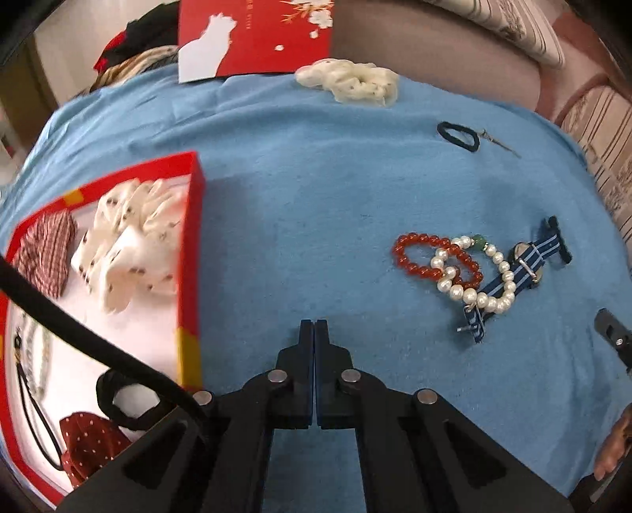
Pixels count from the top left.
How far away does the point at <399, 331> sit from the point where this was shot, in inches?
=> 4.8 in.
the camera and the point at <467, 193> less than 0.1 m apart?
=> No.
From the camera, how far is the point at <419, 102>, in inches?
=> 9.8 in.
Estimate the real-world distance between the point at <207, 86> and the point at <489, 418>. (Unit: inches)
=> 18.2 in.
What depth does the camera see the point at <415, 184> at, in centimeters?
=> 17.1 cm.
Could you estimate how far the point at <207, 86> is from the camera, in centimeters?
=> 25.1 cm.
